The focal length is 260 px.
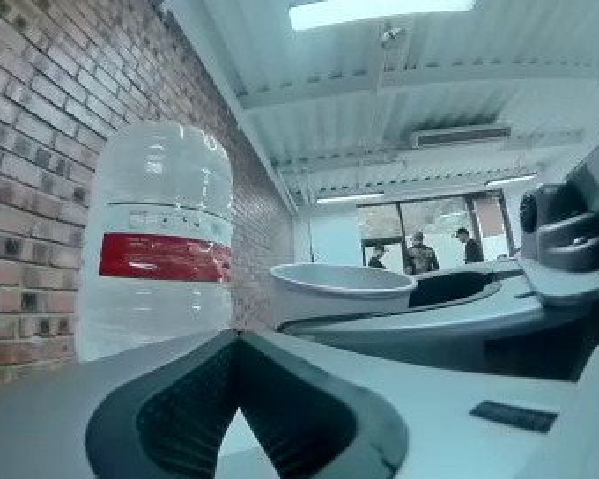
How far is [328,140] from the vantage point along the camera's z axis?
338.3 cm

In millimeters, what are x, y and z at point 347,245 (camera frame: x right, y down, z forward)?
(818, 111, 4594)

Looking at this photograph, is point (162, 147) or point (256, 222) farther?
point (256, 222)

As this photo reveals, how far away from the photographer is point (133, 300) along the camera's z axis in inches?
10.91

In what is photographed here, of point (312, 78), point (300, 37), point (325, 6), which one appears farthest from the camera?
point (312, 78)

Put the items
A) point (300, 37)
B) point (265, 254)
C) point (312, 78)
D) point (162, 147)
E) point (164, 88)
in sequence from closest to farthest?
point (162, 147)
point (164, 88)
point (300, 37)
point (312, 78)
point (265, 254)

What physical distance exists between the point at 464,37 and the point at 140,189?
280.4 centimetres

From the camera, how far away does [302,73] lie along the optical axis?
2.140 meters

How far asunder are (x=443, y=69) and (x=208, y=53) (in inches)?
85.77

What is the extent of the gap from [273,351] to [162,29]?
1469mm

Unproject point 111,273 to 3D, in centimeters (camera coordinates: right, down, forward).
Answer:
(-22.0, 4.9, 27.2)

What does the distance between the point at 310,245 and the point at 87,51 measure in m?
4.231

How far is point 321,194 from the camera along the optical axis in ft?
14.690

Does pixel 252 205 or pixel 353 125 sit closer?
pixel 252 205

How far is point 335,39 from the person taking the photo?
178.7 cm

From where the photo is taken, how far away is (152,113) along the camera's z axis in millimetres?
890

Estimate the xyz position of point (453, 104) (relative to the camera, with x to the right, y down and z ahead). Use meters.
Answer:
(1.900, -1.504, 2.793)

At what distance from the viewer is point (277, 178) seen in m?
3.681

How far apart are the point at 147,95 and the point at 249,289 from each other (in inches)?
65.42

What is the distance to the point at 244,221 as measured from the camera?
214.8 cm

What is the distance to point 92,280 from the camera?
0.275m

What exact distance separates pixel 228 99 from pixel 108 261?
194.8 cm
